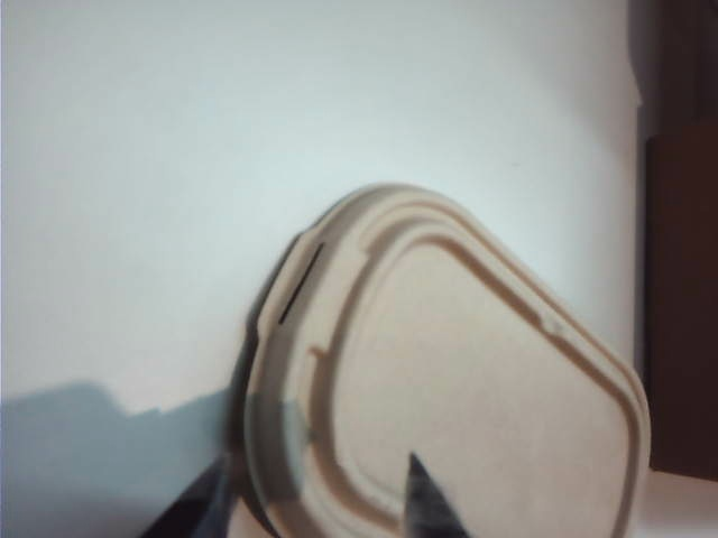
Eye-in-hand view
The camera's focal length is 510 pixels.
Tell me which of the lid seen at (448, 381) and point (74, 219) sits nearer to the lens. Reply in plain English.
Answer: For the lid seen at (448, 381) versus point (74, 219), closer to the camera is point (74, 219).
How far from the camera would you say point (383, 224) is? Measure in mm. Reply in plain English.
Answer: The distance from the camera to point (383, 224) is 162 millimeters.
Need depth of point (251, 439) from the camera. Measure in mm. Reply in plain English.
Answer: The camera is separated from point (251, 439) by 127 millimeters.
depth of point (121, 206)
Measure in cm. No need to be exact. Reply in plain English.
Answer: The camera is separated from point (121, 206) by 12 centimeters.
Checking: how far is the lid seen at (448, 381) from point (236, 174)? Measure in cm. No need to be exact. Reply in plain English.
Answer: The real-world distance between the lid seen at (448, 381) and point (236, 174) is approximately 9 centimeters.
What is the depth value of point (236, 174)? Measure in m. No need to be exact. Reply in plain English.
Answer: The range from the camera to point (236, 174) is 0.14 meters.
